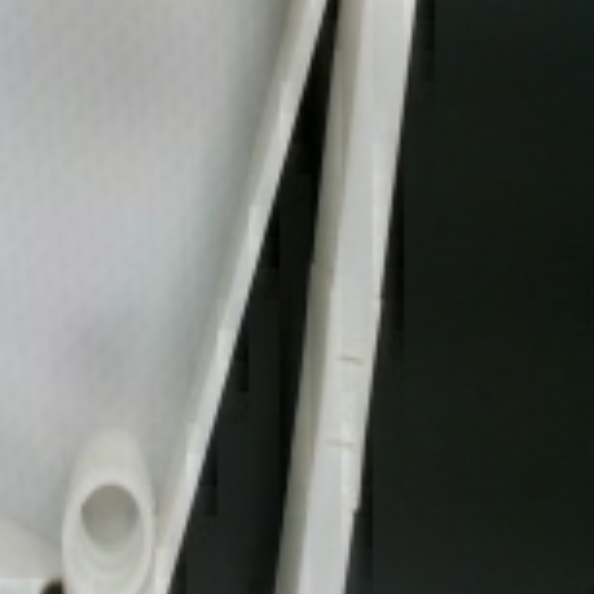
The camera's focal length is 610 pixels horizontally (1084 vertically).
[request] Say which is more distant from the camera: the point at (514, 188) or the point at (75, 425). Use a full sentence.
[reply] In terms of distance to the camera, between the point at (514, 188) and the point at (75, 425) the larger belongs to the point at (514, 188).
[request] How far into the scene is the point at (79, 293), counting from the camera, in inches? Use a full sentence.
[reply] Relative to the camera, the point at (79, 293) sits at a depth of 9.5in.
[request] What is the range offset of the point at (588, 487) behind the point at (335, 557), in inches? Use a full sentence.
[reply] The camera's distance to the point at (588, 487) is greater than its distance to the point at (335, 557) by 2.7in.
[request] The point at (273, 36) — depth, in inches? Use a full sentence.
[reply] From the lens, the point at (273, 36) is about 9.8in away.
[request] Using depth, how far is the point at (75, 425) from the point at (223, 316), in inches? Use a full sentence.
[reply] Measured in 3D, the distance from the point at (75, 425) to the point at (223, 316) is 2.6in.
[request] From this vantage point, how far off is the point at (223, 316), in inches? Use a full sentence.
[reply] The point at (223, 316) is at a depth of 9.3in.
